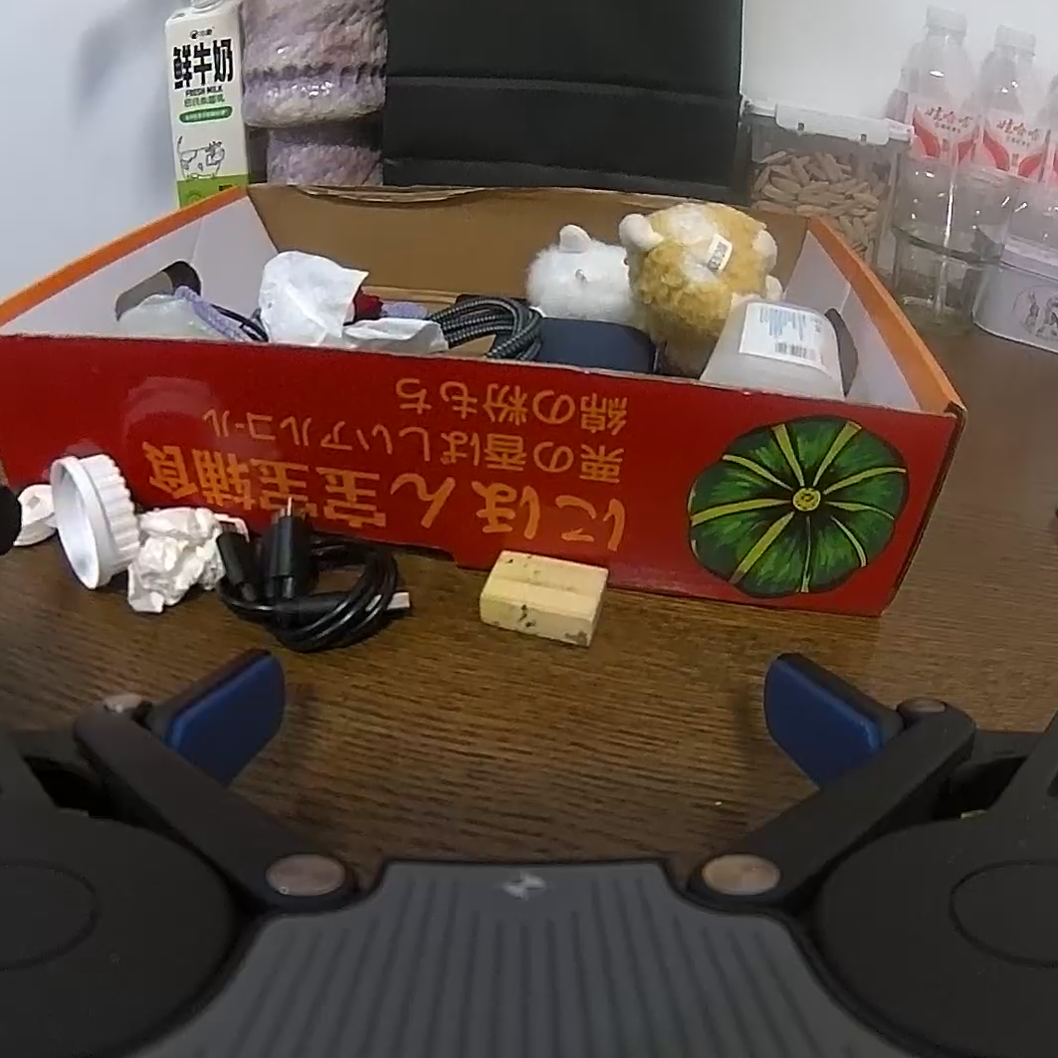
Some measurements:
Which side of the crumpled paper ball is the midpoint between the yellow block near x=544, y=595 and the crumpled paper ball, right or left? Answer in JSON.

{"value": "right"}

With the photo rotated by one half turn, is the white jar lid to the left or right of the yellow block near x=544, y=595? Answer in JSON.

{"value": "right"}

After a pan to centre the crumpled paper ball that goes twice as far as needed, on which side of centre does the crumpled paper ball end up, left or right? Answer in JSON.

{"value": "right"}

